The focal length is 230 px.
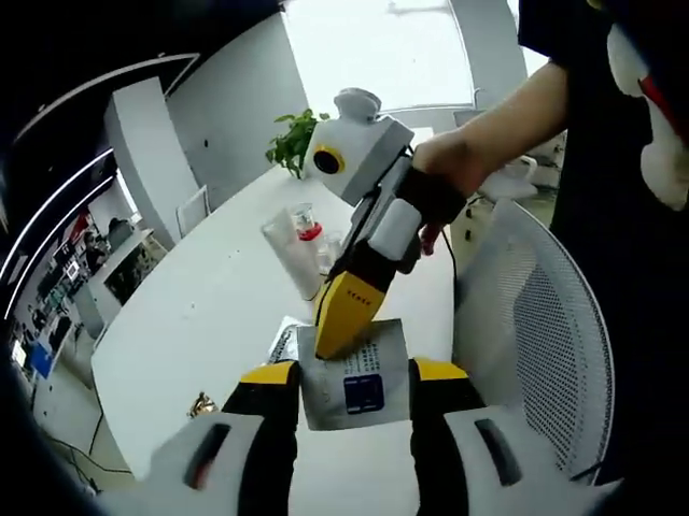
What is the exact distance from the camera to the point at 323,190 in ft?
2.82

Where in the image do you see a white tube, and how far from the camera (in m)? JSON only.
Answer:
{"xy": [289, 247], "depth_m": 0.321}

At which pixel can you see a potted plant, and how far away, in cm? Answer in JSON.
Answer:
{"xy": [290, 153], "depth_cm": 95.0}

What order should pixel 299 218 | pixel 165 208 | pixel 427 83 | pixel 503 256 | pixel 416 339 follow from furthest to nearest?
pixel 165 208, pixel 427 83, pixel 299 218, pixel 416 339, pixel 503 256

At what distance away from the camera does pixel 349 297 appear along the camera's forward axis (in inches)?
4.74

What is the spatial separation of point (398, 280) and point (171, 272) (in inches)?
32.93

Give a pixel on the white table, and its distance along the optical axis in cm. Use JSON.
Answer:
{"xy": [205, 313], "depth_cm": 46.4}

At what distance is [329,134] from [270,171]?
1524 millimetres

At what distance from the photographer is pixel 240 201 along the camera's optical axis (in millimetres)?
1089

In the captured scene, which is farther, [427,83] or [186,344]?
[427,83]

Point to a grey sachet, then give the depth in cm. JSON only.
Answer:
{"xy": [355, 396], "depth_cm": 10.1}

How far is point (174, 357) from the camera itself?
366mm

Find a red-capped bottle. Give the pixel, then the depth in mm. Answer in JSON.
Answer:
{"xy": [309, 228], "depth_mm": 358}

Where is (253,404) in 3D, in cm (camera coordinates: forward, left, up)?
(6.2, 3.4, -5.1)

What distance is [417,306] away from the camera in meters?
0.35

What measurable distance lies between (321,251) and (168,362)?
1.489 ft

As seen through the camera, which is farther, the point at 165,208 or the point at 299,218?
the point at 165,208

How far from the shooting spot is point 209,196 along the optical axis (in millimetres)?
3248

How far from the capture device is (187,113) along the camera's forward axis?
231.1 centimetres

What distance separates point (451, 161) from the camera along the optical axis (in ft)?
0.54

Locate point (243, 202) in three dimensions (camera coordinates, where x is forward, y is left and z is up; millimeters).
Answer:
(1057, 544, 280)

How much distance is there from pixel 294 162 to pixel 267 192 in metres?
0.21

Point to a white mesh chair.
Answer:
(539, 343)
